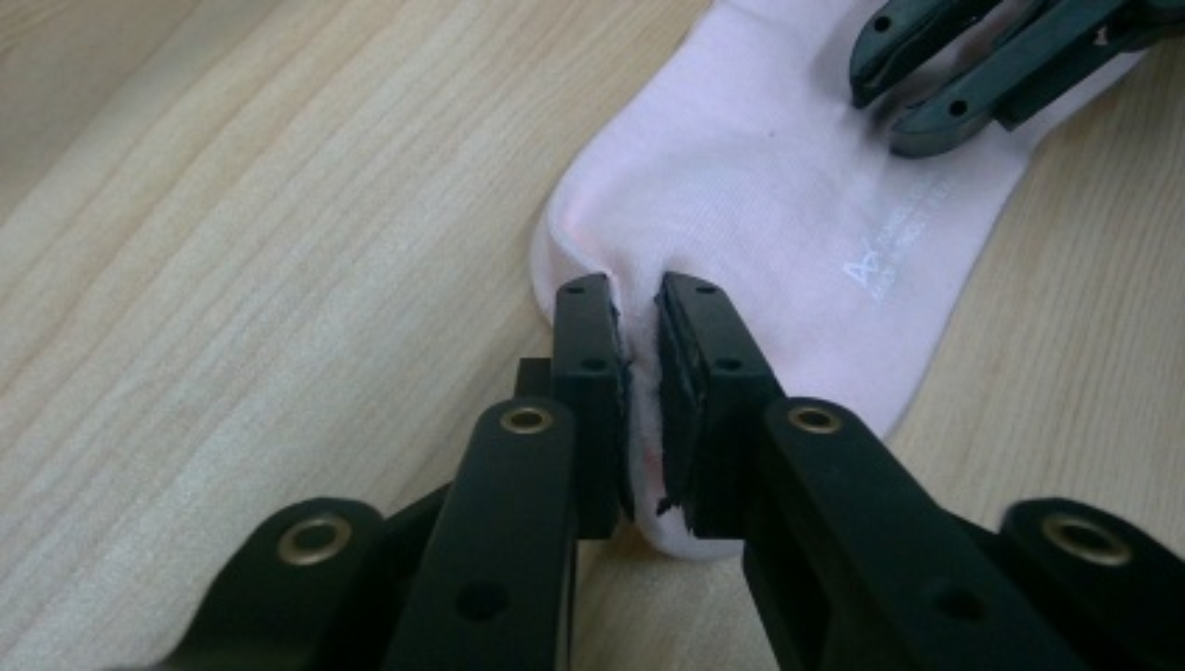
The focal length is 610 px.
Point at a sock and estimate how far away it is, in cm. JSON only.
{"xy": [739, 185], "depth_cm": 10.8}
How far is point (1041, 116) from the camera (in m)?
0.151
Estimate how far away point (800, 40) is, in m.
0.140
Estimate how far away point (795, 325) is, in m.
0.103
